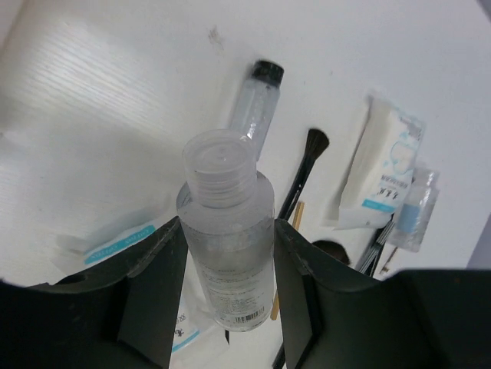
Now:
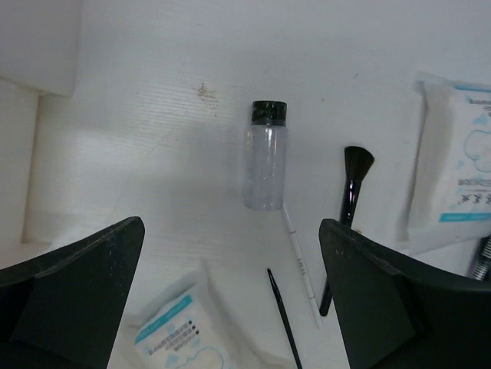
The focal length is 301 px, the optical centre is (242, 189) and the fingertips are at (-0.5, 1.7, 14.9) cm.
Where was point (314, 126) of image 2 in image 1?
[293, 102]
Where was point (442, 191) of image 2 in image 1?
[370, 181]
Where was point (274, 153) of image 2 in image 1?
[263, 110]
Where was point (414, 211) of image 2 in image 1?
[346, 193]
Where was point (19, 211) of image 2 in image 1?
out of view
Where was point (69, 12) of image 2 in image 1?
out of view
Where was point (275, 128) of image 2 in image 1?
[273, 88]
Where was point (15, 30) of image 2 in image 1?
out of view
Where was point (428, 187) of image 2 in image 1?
[360, 177]
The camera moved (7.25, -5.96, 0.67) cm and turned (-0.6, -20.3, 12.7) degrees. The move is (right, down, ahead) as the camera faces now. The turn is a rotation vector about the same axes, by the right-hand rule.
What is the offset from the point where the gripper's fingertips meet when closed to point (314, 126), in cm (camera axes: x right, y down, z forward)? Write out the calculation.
Same point in image 1: (293, 102)
Lens distortion: small
Corrected for the turn = (293, 102) rotated by (0.6, 20.3, -12.7) degrees = (389, 65)
Disparity in x = 389 − 314 = 75 px
Pixels from centre = 389 − 242 = 147 px
Depth = (focal length × move right − pixels from centre × move ahead) / disparity = (301 × 7.25 − 147 × 0.67) / 75 = (2182.25 − 98.49) / 75 = 2083.76 / 75 = 27.8 cm
Right of the camera = (x − centre x) × depth / focal length = (314 − 242) × 27.8 / 301 = 6.6 cm
Down from the camera = (y − centre y) × depth / focal length = (126 − 189) × 27.8 / 301 = -5.8 cm
From the fingertips = (right, down, depth) − fingertips = (6.6, -5.8, 27.8) − (-0.5, 1.7, 14.9) = (7.1, -7.5, 12.9) cm
Between the fingers? no
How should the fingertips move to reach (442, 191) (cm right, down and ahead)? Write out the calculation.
Same point in image 1: (370, 181)
Lens distortion: small
Corrected for the turn = (370, 181) rotated by (0.6, 20.3, -12.7) degrees = (518, 126)
Disparity in x = 518 − 442 = 76 px
Pixels from centre = 518 − 242 = 276 px
Depth = (focal length × move right − pixels from centre × move ahead) / disparity = (301 × 7.25 − 276 × 0.67) / 76 = (2182.25 − 184.92) / 76 = 1997.33 / 76 = 26.3 cm
Right of the camera ≈ 17.7 cm
Down from the camera ≈ 0.2 cm
From the fingertips = (right, down, depth) − fingertips = (17.7, 0.2, 26.3) − (-0.5, 1.7, 14.9) = (18.2, -1.5, 11.4) cm
Between the fingers? no
